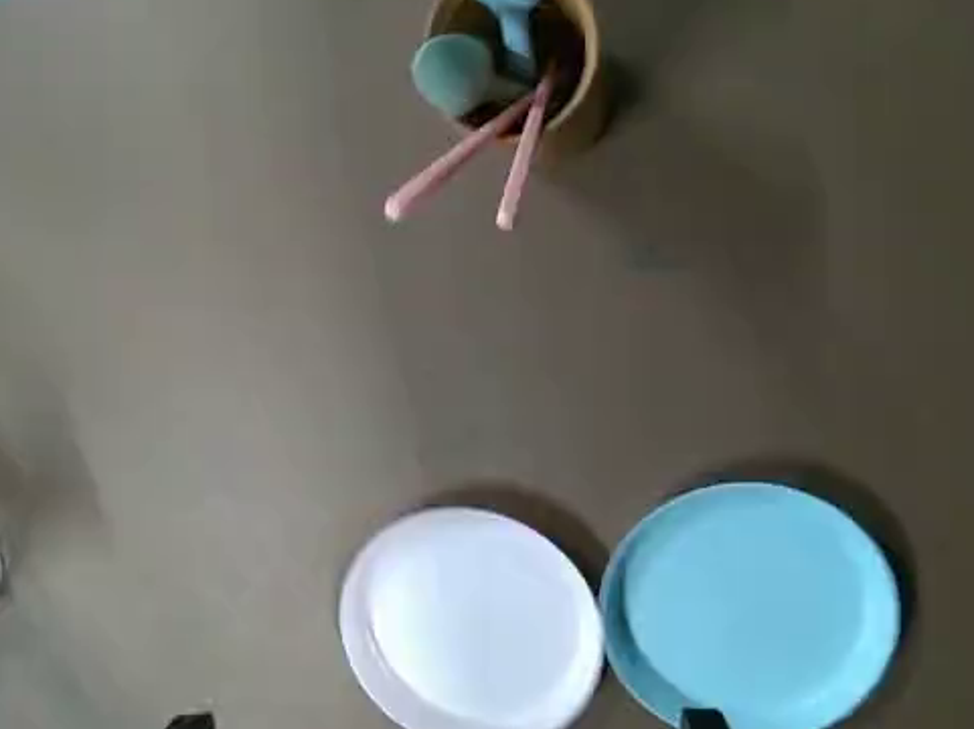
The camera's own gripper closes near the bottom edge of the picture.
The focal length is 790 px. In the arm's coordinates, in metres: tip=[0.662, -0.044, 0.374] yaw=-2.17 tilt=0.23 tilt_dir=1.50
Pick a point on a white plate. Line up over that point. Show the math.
White plate: at (470, 630)
Where the gripper would land: (598, 401)
Gap right in the picture ≈ -0.086 m
Gap up in the picture ≈ -0.167 m
Picture right, in the arm's axes = (cos(yaw), sin(yaw)) = (cos(-2.17), sin(-2.17)) = (-0.564, -0.826)
Picture up, in the arm's axes = (-sin(yaw), cos(yaw)) = (0.826, -0.564)
Move = gap right · picture right + gap up · picture up = -0.086 · (-0.564, -0.826) + (-0.167) · (0.826, -0.564) = (-0.089, 0.165) m
New position = tip + move = (0.662, -0.044) + (-0.089, 0.165) = (0.573, 0.121) m
Distance to move = √((-0.089)² + 0.165²) = 0.187 m
Lined up already (within 0.02 m)? 0.187 ≥ 0.02, so no
